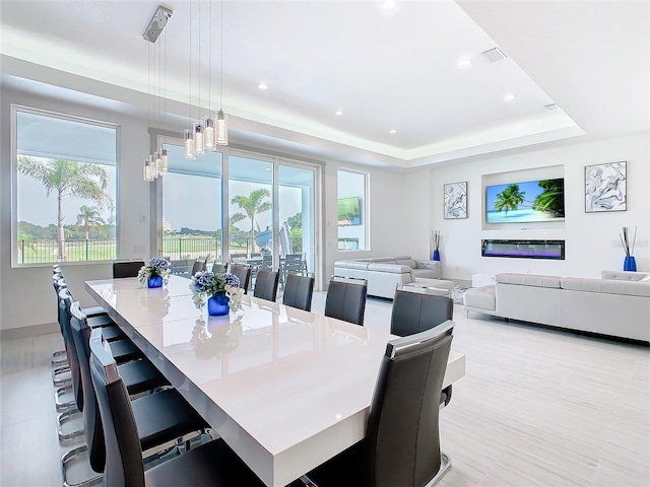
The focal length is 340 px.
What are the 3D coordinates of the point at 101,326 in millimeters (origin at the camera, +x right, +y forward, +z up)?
(-1872, 2871, -692)

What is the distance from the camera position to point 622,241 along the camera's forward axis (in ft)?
19.9

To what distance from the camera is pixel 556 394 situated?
2607 mm

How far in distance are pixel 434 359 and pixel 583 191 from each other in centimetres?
720

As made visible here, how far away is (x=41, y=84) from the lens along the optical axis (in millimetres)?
3760

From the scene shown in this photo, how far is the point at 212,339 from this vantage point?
1635 millimetres

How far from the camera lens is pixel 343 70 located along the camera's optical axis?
4.18m

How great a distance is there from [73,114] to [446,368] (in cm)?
523

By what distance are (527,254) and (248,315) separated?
22.8 feet

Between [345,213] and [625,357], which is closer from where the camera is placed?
[625,357]

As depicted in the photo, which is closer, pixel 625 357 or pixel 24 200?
pixel 625 357

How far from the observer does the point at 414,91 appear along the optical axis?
4.82 metres

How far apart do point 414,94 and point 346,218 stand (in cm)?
356

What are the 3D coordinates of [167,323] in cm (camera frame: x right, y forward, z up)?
(-89, 195, -45)

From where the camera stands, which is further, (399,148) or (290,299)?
(399,148)

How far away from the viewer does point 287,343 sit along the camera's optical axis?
5.17 feet

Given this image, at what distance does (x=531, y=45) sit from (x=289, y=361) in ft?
10.8

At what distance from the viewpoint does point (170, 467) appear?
3.68 ft

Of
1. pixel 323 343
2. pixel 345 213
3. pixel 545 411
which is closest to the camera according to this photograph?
pixel 323 343

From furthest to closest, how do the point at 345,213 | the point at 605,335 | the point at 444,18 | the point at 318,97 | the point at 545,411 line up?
the point at 345,213
the point at 318,97
the point at 605,335
the point at 444,18
the point at 545,411

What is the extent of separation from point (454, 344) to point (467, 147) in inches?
200

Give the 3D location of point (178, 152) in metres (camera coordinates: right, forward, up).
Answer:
(-2.33, 5.45, 1.44)

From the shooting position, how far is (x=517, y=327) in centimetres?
447
